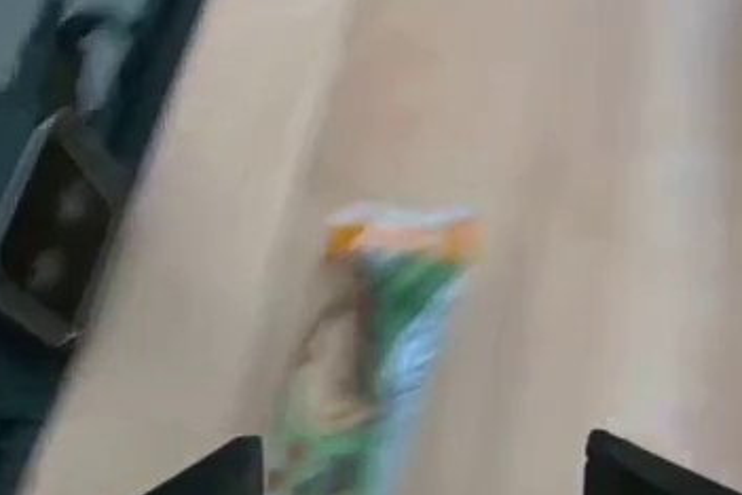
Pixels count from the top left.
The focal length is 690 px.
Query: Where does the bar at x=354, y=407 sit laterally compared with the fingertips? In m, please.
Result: Left 0.011 m.
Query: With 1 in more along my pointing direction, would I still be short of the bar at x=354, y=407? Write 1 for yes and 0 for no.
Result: 1
